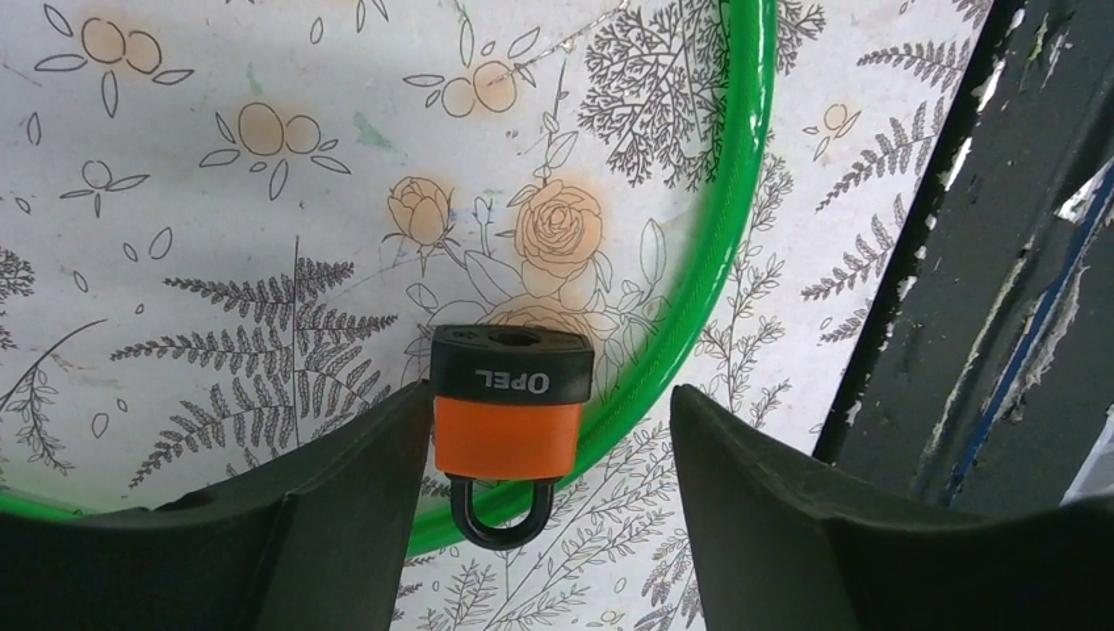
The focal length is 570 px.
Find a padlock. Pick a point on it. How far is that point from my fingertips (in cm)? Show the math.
Where the fingertips would meet: at (551, 392), depth ≈ 14.9 cm
Padlock: at (509, 371), depth ≈ 15.4 cm
Ahead = object depth − fingertip depth = 15.4 − 14.9 = 0.5 cm
Right of the fingertips ≈ -1.2 cm
Down from the fingertips ≈ -0.5 cm
Distance = √(ahead² + right² + down²) = √(0.5² + (-1.2)² + (-0.5)²) = 1.4 cm
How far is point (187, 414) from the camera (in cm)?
16.7
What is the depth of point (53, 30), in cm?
12.9
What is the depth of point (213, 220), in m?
0.149
